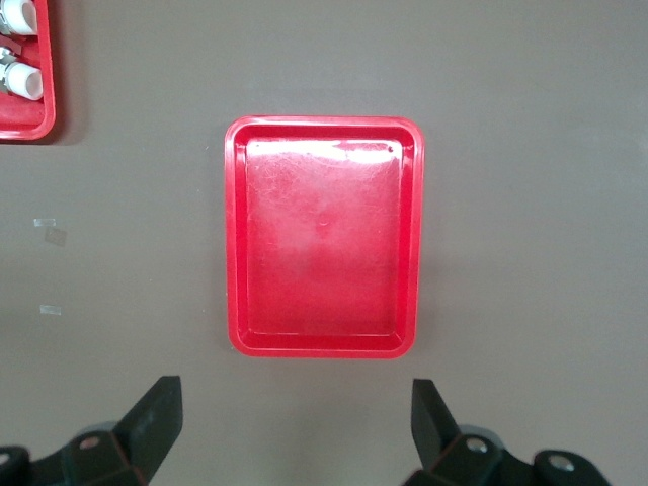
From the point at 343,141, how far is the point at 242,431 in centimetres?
46.6

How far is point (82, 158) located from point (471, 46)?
1.838 ft

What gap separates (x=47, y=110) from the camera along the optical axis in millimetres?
512

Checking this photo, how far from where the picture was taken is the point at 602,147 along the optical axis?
21.24 inches

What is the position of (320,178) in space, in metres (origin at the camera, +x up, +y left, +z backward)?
(0.092, 0.009, -0.549)

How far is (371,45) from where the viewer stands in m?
0.52

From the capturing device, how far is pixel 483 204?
0.55 metres

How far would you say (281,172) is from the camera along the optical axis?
1.800 ft

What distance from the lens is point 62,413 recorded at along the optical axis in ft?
1.99

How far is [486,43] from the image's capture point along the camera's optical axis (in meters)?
0.52

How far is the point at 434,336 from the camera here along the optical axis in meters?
0.58

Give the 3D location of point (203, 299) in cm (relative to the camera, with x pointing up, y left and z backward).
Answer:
(-8.0, 18.2, -57.8)

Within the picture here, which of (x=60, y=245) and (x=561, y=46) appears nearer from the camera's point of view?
(x=561, y=46)

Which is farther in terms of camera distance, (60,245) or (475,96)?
(60,245)

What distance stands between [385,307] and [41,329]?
52.0cm

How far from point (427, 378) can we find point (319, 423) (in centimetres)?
18.1

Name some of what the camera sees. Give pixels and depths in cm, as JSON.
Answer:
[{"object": "tray", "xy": [322, 238], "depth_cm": 56.1}]
